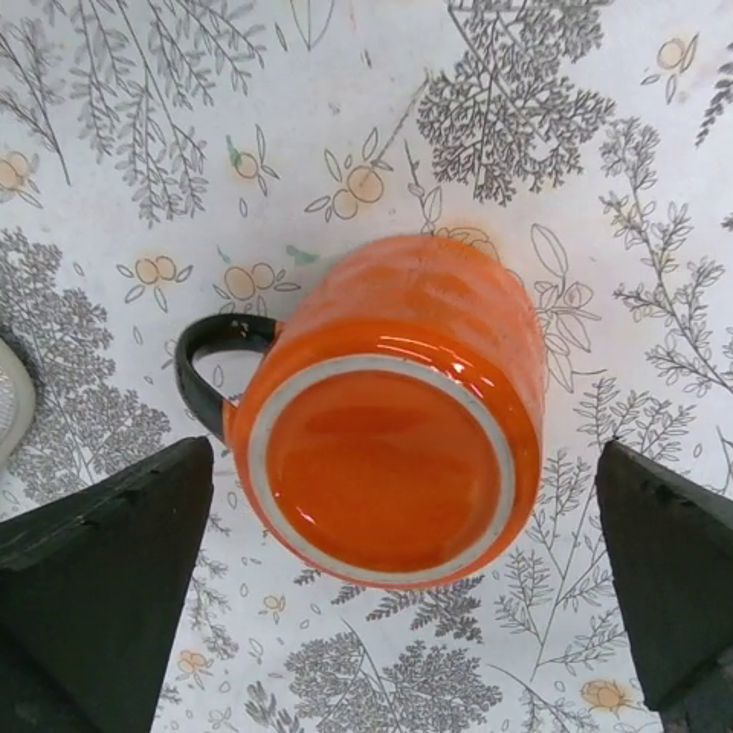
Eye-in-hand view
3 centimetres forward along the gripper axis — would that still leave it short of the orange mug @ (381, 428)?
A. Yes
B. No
B. No
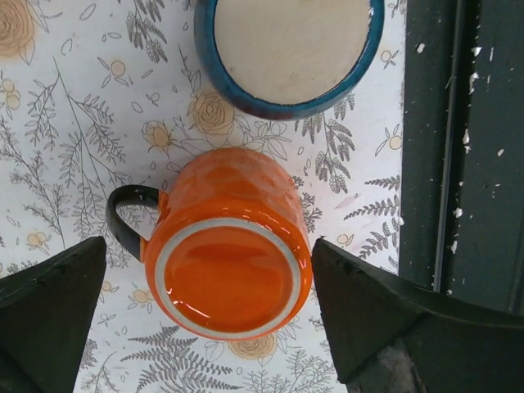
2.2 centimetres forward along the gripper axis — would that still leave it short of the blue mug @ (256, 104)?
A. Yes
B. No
A. Yes
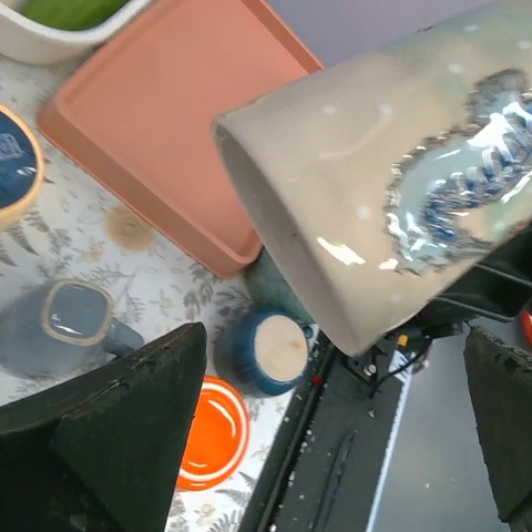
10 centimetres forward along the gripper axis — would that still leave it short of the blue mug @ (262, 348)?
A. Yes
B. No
A. Yes
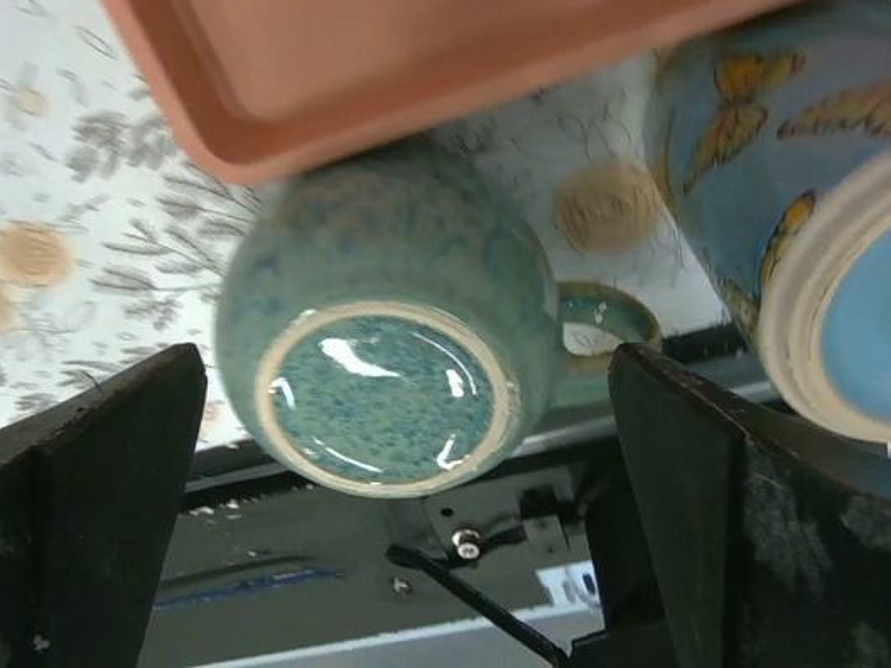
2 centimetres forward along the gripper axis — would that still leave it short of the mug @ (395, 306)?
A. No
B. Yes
B. Yes
